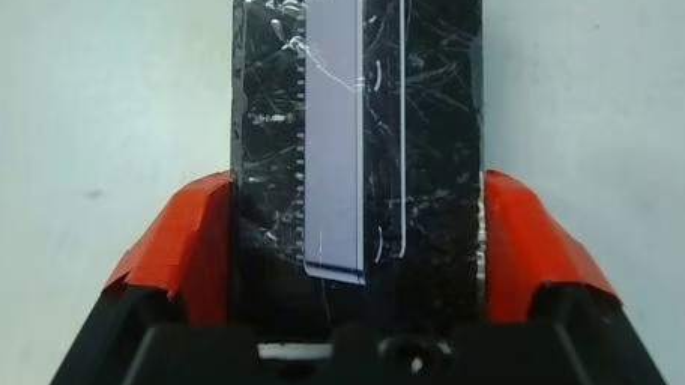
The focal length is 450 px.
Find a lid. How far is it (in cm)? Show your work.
Position in the image: (352, 72)
Edges: (235, 93), (481, 93)
Size in the image = 481 - 235 = 246 px
Actual size ≈ 5.9 cm
Depth = focal length · actual size / size in the image = 450 · 5.9 / 246 = 10.8 cm
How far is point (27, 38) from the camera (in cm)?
14.0
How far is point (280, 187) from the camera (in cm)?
10.9
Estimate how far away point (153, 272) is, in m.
0.08
